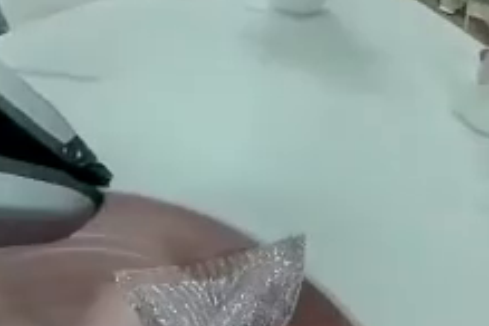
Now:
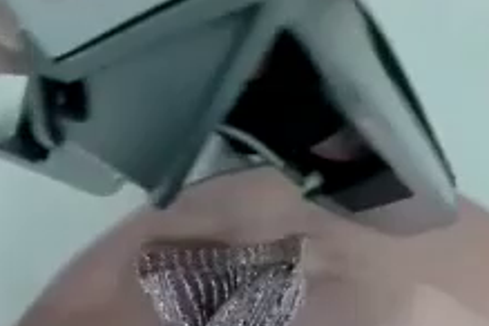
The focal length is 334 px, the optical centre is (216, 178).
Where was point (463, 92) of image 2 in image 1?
[205, 85]
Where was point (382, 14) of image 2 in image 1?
[130, 36]
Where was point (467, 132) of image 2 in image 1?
[204, 123]
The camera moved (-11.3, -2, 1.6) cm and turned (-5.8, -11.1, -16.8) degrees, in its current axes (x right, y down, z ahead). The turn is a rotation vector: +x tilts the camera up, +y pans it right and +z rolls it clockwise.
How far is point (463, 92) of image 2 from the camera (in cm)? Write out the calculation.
Match in image 1: (205, 85)
Lens distortion: too large to triangulate
Depth ≈ 19.6 cm
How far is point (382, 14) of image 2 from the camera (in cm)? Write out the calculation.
Match in image 1: (130, 36)
Lens distortion: too large to triangulate
Depth ≈ 23.4 cm
